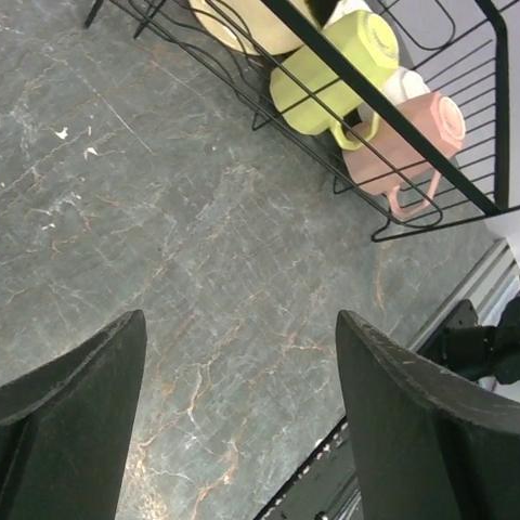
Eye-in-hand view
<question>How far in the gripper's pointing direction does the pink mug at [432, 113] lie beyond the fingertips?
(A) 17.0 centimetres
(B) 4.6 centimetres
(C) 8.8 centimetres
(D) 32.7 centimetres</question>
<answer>(D) 32.7 centimetres</answer>
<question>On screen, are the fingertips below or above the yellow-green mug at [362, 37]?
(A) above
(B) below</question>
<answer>(B) below</answer>
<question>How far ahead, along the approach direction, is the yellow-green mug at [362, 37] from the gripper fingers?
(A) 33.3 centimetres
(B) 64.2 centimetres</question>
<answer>(A) 33.3 centimetres</answer>
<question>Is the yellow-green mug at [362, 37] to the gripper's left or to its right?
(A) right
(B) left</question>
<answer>(A) right</answer>
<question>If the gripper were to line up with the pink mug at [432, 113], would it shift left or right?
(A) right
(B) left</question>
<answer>(A) right</answer>
